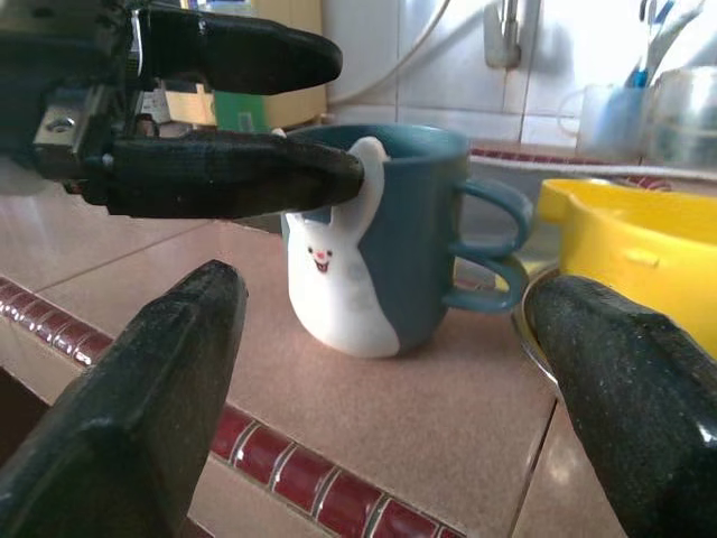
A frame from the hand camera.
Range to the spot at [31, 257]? It's about 0.328 m away.
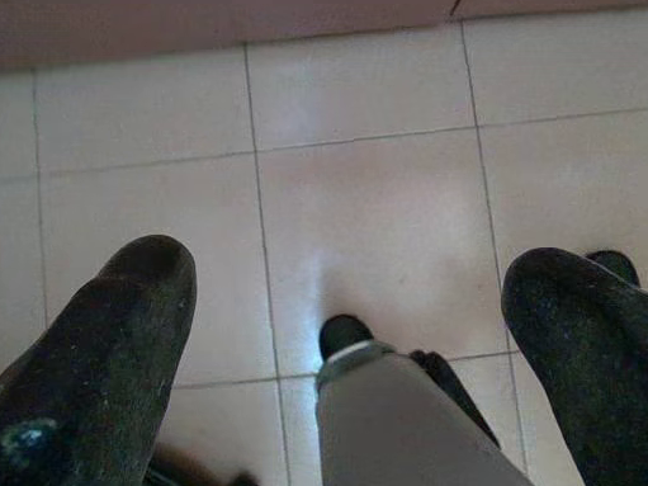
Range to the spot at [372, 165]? It's about 0.661 m away.
